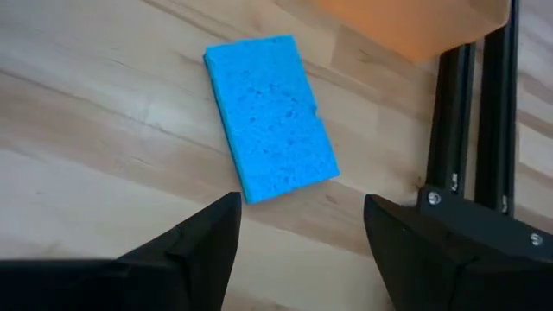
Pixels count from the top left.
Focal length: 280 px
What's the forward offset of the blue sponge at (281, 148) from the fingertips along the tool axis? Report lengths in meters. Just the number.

0.072

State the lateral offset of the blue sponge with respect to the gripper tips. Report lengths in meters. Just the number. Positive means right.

-0.008

